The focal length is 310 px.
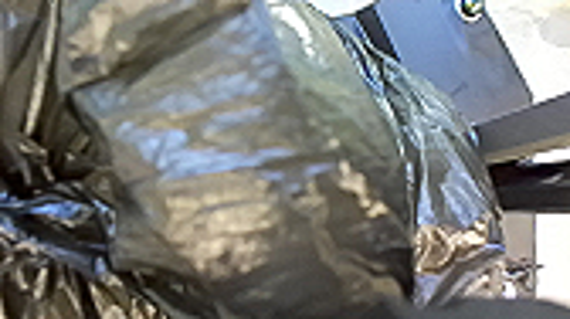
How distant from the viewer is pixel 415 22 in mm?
525

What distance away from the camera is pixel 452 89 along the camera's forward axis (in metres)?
0.512

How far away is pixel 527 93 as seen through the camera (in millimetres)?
550

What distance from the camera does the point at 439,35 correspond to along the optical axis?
1.743 feet

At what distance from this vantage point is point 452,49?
53.0 cm

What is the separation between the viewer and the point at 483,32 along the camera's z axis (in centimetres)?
55.7

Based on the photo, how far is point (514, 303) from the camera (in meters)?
0.079

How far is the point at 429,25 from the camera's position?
531 mm
